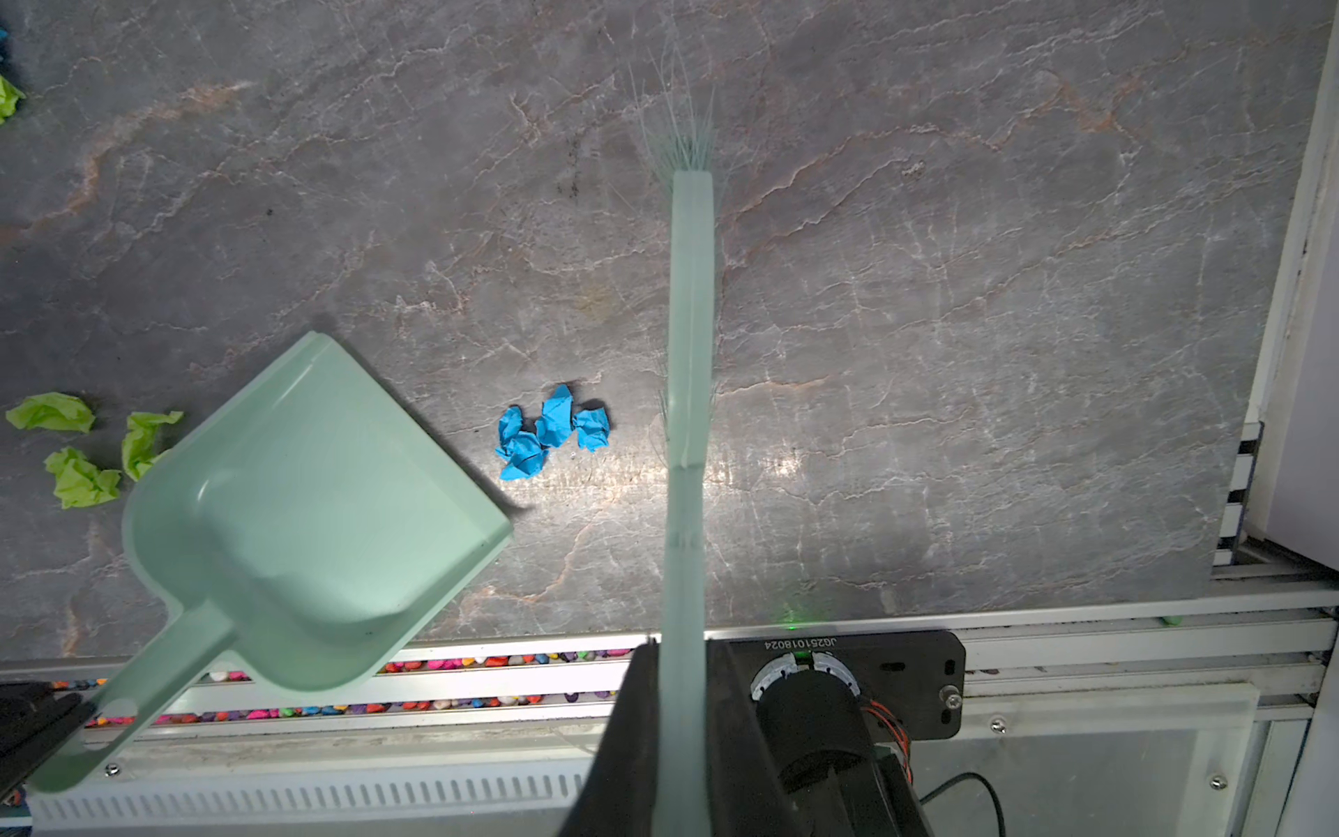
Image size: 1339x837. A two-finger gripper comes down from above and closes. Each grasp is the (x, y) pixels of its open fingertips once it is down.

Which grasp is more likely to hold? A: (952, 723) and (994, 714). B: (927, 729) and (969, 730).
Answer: B

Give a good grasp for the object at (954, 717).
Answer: [[923, 688], [978, 684]]

